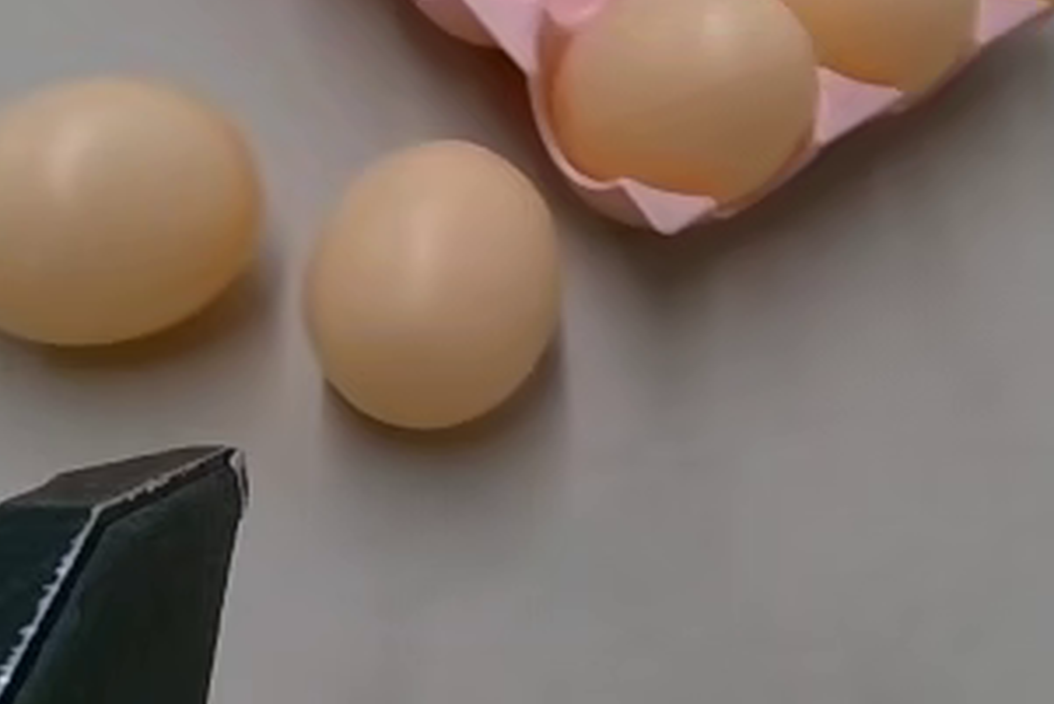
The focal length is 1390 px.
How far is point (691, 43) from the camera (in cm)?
22.8
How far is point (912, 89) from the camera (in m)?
0.256
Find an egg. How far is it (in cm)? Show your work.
Location: (92, 215)
Edges: (92, 82), (92, 344)
Size in the image = 344 - 82 = 262 px
Actual size ≈ 3.9 cm
Distance = focal length × actual size / size in the image = 1390 × 3.9 / 262 = 20.7 cm
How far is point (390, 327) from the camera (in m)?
0.202
